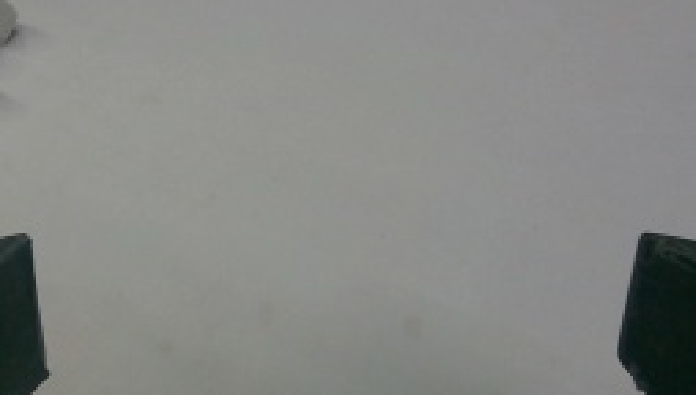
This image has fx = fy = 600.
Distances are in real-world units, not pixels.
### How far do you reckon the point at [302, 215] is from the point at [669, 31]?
Around 22.2 cm.

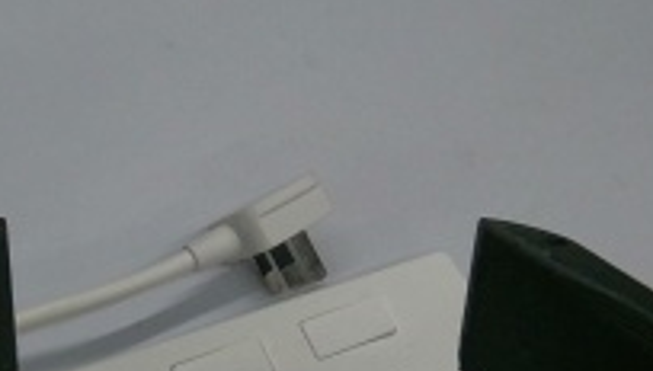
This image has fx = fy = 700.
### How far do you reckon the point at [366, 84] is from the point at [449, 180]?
Around 5.9 cm.

